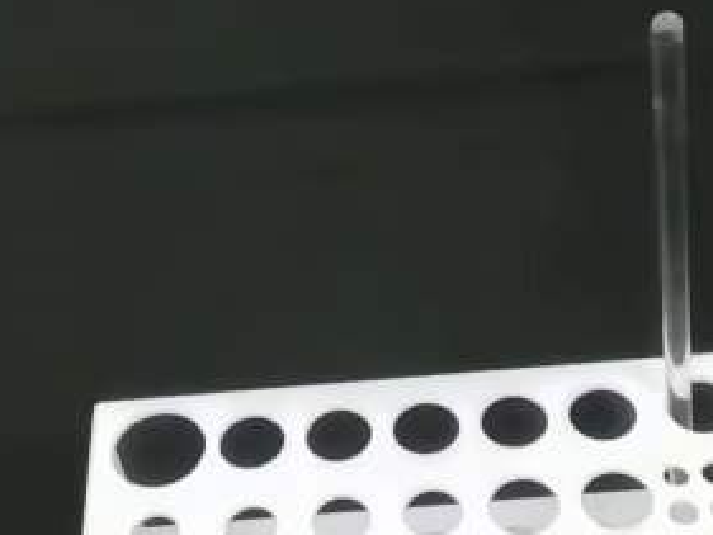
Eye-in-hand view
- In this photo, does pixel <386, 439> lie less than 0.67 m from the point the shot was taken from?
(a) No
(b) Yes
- b
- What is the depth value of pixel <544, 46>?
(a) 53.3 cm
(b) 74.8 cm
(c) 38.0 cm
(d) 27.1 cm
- b
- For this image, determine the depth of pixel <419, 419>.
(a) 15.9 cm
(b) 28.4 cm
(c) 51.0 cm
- c
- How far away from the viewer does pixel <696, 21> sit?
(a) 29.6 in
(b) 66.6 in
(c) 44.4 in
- a
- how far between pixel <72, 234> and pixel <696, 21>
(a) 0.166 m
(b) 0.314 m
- b
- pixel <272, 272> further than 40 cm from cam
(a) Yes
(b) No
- a
